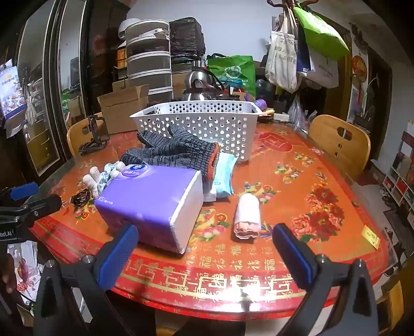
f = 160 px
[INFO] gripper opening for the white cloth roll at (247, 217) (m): 0.035
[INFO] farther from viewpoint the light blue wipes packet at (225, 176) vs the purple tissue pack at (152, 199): light blue wipes packet
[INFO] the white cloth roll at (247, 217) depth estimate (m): 0.198
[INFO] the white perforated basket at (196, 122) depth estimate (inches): 12.1
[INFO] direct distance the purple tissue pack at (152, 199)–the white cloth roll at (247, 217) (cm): 12.0
